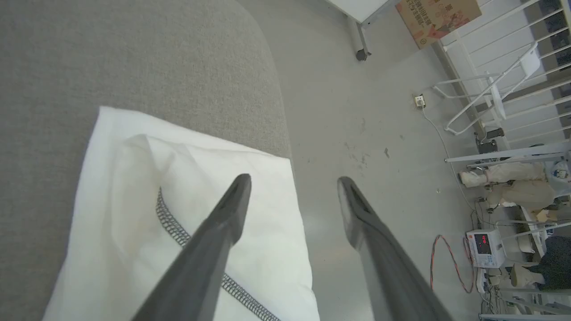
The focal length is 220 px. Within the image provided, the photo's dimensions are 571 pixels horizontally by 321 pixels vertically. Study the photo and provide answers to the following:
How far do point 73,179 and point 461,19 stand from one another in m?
2.561

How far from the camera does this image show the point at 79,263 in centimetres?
12.3

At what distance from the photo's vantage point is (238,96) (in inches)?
9.48

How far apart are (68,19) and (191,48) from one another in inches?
3.71

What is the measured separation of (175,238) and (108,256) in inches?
1.59

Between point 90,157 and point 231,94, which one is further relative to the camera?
point 231,94

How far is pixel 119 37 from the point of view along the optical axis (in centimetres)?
17.4

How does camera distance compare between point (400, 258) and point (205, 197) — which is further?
point (205, 197)

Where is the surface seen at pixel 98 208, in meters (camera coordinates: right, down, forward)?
(-0.119, 0.031, 0.136)

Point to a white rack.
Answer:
(496, 97)

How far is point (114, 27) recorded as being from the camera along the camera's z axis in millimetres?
173

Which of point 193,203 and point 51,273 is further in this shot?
point 193,203

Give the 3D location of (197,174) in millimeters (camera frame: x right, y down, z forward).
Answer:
(-72, 12, 180)

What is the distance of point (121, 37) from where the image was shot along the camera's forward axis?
0.174 metres

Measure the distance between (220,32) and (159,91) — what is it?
0.117 m

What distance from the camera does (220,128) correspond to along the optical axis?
0.704 ft

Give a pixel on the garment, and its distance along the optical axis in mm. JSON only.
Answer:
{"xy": [134, 178], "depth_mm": 153}

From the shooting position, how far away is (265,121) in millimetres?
258

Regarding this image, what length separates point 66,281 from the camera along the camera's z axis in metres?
0.117
